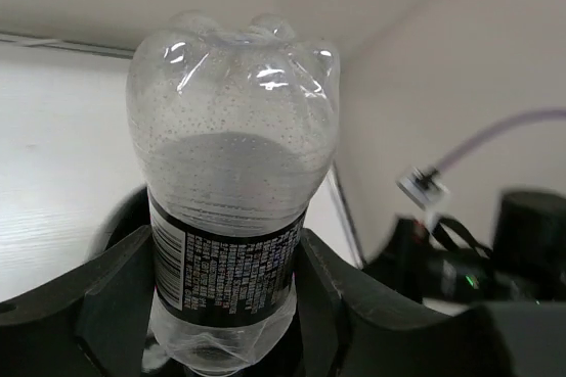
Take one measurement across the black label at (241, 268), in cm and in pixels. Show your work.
Actual span ≈ 4.5 cm
Opposite edges: (156, 260), (291, 273)
Span in pixels = √((291 − 156)² + (273 − 260)²) = 136 px
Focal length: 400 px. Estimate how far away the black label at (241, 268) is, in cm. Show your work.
Depth = focal length × actual span / span in pixels = 400 × 4.5 / 136 = 13.2 cm
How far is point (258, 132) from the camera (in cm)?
10.2
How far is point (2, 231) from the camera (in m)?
0.51
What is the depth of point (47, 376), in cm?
6.6
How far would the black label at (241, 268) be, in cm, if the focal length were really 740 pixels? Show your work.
Depth = focal length × actual span / span in pixels = 740 × 4.5 / 136 = 24.5 cm
